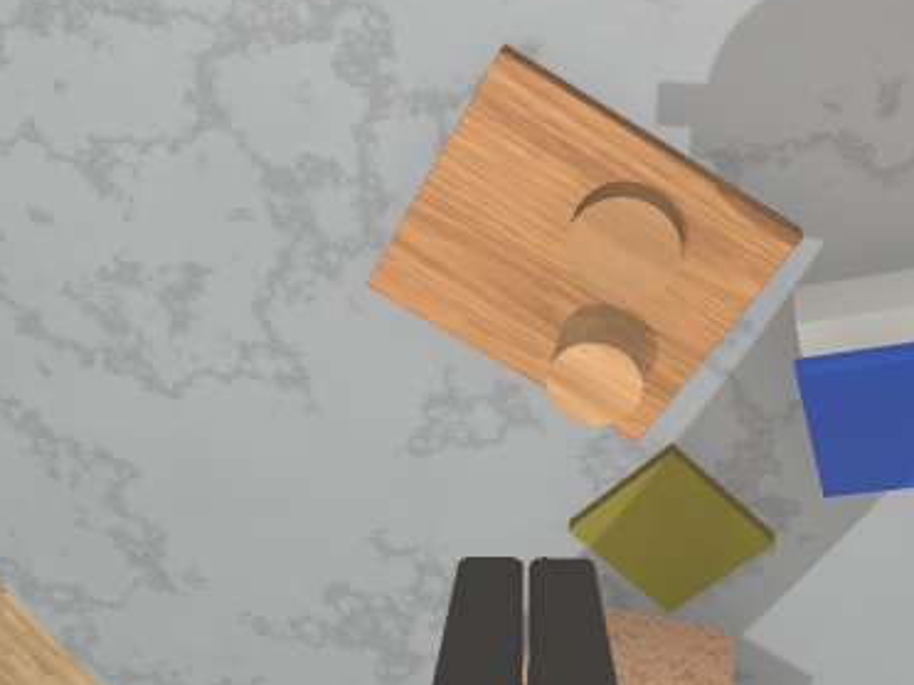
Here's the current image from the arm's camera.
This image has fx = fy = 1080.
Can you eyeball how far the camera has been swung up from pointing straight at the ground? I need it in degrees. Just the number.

33

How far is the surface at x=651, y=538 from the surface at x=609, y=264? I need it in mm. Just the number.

117

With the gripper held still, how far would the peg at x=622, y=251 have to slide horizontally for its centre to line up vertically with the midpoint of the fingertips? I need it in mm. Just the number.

30

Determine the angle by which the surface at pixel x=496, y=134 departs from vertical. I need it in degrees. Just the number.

90

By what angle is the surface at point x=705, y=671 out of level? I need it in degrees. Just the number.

90

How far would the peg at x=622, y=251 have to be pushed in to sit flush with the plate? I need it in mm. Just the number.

12

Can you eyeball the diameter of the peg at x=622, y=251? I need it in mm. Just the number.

34

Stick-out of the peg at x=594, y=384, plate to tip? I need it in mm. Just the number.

24

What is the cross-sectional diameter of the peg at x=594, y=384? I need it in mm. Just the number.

29

